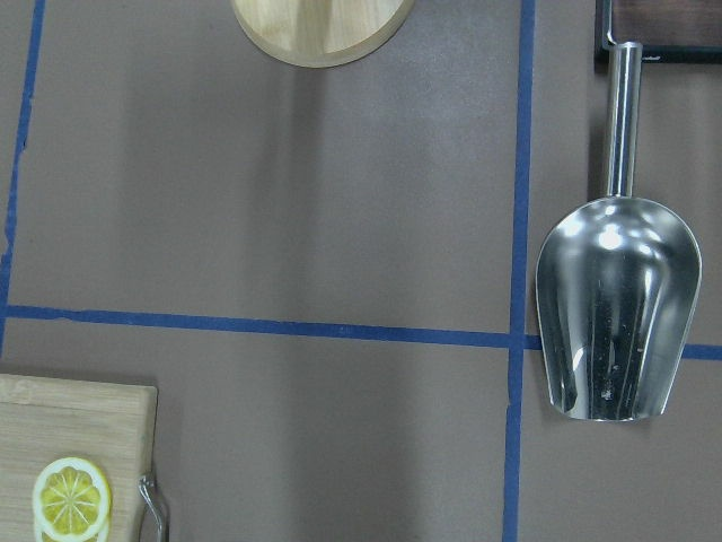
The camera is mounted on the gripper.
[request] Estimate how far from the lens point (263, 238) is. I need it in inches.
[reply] Around 15.4 inches
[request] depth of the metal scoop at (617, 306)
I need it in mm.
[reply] Around 318 millimeters
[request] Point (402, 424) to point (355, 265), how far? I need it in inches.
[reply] Around 4.6 inches
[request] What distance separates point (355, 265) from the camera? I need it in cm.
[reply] Around 38.1 centimeters
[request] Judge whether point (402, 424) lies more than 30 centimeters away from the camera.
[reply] Yes
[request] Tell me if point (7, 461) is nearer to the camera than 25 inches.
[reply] Yes
